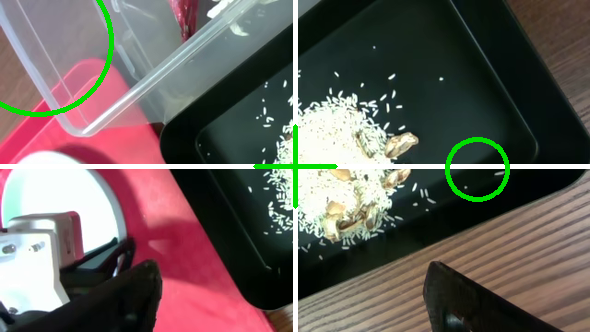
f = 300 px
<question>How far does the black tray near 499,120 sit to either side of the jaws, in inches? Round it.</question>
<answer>6 inches to the right</answer>
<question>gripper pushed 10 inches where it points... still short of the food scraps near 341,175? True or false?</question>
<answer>false</answer>
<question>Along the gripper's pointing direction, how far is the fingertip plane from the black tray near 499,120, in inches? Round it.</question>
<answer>6 inches</answer>
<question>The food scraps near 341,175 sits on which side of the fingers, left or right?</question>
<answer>right</answer>
